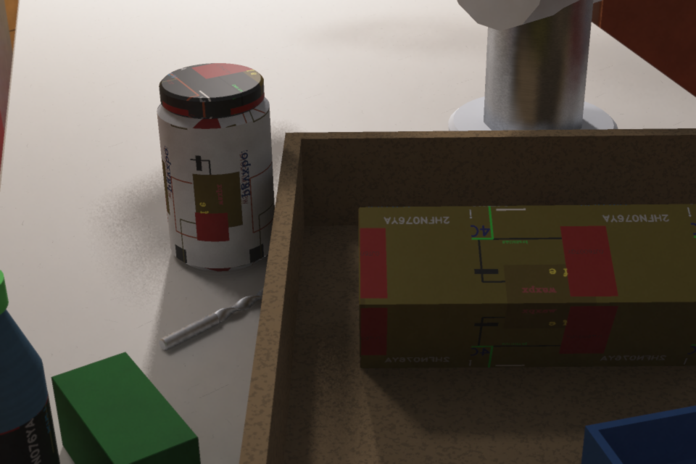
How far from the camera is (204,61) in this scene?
1196 mm

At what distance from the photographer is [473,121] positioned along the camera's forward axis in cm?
95.1

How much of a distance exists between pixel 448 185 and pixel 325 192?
9.2 centimetres

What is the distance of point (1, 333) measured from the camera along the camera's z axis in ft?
1.59

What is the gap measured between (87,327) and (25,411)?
0.25 m

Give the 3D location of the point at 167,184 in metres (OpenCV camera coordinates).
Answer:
(-0.126, -0.033, 0.785)

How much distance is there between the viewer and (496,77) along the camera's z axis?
2.984ft

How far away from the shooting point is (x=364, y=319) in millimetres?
647

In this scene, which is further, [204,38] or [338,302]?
[204,38]

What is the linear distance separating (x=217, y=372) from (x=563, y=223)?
0.23 metres

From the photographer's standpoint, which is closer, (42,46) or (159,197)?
(159,197)

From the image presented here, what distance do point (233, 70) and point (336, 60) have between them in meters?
0.42

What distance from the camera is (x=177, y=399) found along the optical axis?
66.9 centimetres

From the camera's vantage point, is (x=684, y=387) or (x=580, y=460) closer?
(x=580, y=460)

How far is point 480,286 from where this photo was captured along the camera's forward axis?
642 millimetres

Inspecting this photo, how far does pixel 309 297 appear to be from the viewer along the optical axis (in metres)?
0.76

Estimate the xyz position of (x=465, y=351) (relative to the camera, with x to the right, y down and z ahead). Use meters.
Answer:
(0.070, 0.072, 0.675)
